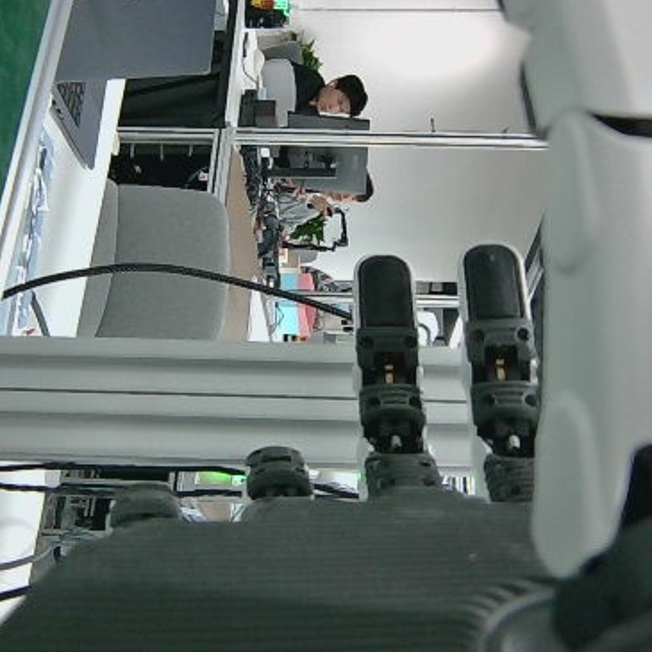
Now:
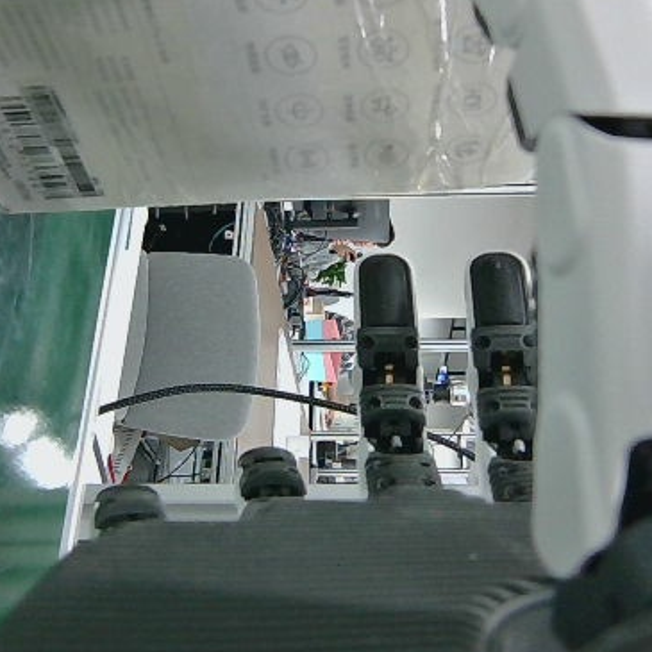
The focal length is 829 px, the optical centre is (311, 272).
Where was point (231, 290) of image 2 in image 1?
[202, 227]
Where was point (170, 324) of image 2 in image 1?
[139, 257]
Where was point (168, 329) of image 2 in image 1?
[137, 263]
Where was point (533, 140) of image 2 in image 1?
on the gripper
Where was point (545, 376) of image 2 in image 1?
on the gripper
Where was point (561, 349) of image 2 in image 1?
on the gripper
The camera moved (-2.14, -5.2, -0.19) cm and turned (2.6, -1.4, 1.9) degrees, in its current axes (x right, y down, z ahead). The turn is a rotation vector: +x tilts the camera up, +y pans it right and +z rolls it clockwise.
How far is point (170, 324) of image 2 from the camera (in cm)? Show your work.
Same point in image 1: (139, 257)
Lens distortion: small
Corrected for the turn = (139, 257) rotated by (-2.6, 1.4, -1.9) degrees = (160, 300)
Shift in y = 300 - 324 = -24 px
Pixels from centre = 300 - 272 = 28 px
Depth = (focal length × move down - pixels from centre × move ahead) / shift = (829 × (-5.2) - 28 × (-0.19)) / (-24) = (-4310.8 - (-5.32)) / (-24) = -4305.48 / (-24) = 179.4 cm
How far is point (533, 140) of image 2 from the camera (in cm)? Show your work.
Same point in image 1: it moves with the camera, so can't triangulate
Estimated depth ≈ 9.6 cm
